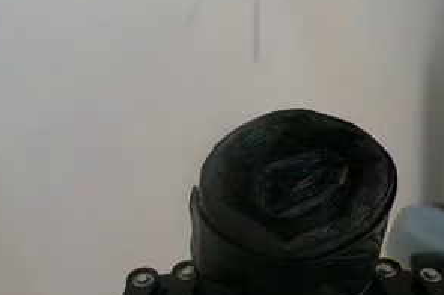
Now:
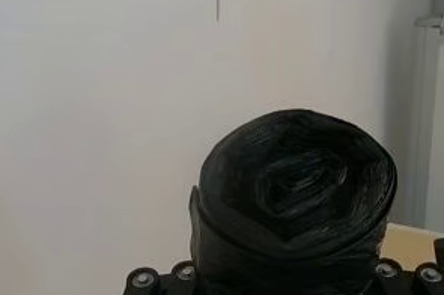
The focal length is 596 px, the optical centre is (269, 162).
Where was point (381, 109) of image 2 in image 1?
[420, 143]
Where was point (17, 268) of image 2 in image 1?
[75, 282]
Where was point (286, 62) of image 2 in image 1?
[322, 99]
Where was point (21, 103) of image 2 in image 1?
[83, 141]
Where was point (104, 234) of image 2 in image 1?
[150, 254]
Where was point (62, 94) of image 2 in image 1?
[117, 132]
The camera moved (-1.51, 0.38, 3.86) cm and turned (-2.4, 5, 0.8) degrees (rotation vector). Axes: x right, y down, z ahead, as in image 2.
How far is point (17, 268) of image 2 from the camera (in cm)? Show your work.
In image 1: (75, 282)
Lens distortion: small
Without the rotation = (75, 282) rotated by (2.4, -5, -0.8) degrees = (19, 263)
Shift in y = 263 - 268 = -5 px, too small to triangulate
Depth ≈ 28.5 cm
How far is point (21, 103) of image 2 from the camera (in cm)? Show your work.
In image 1: (83, 141)
Lens distortion: small
Without the rotation = (83, 141) rotated by (2.4, -5, -0.8) degrees = (23, 118)
Shift in y = 118 - 103 = 15 px
Pixels from centre = 118 - 162 = -44 px
Depth = (focal length × move down - pixels from centre × move ahead) / shift = (596 × 0.38 - (-44) × 3.86) / 15 = (226.48 - (-169.84)) / 15 = 396.32 / 15 = 26.4 cm
